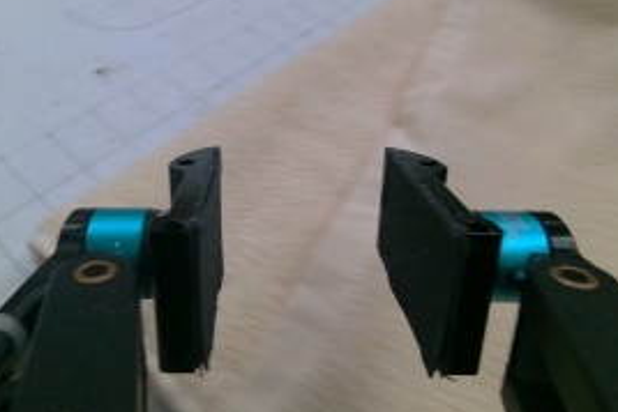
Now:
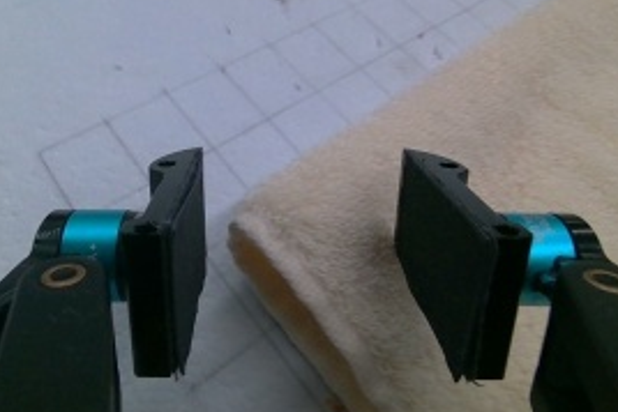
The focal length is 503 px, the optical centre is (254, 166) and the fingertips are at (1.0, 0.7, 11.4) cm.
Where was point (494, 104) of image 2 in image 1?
[244, 131]
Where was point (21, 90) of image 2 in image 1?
out of view
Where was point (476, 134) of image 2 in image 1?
[234, 154]
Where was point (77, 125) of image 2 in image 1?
out of view
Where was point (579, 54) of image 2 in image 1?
[324, 86]
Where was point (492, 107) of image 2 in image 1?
[242, 133]
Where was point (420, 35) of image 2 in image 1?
[217, 88]
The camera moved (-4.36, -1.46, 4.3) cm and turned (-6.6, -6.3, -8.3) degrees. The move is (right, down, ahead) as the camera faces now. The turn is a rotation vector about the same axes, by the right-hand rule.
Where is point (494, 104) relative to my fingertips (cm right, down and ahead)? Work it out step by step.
Same point in image 1: (244, 131)
Lens distortion: small
Corrected for the turn = (244, 131) rotated by (6.6, 6.3, 8.3) degrees = (309, 75)
Shift in x = 309 - 494 = -185 px
Pixels from centre = 309 - 254 = 55 px
Depth = (focal length × move right - pixels from centre × move ahead) / shift = (503 × (-4.36) - 55 × 4.3) / (-185) = (-2193.08 - 236.5) / (-185) = -2429.58 / (-185) = 13.1 cm
Right of the camera = (x - centre x) × depth / focal length = (494 - 254) × 13.1 / 503 = 6.3 cm
Down from the camera = (y - centre y) × depth / focal length = (104 - 166) × 13.1 / 503 = -1.6 cm
From the fingertips = (right, down, depth) - fingertips = (6.3, -1.6, 13.1) - (1.0, 0.7, 11.4) = (5.3, -2.3, 1.7) cm
Is that point where the fingertips would close? no
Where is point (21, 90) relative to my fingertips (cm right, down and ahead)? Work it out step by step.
Same point in image 1: out of view, so can't triangulate
Depth by eye ≈ 14.2 cm
Right of the camera = (x - centre x) × depth / focal length = (21 - 254) × 14.2 / 503 = -6.6 cm
Down from the camera = (y - centre y) × depth / focal length = (90 - 166) × 14.2 / 503 = -2.1 cm
From the fingertips = (right, down, depth) - fingertips = (-6.6, -2.1, 14.2) - (1.0, 0.7, 11.4) = (-7.6, -2.8, 2.8) cm
Is that point where the fingertips would close? no
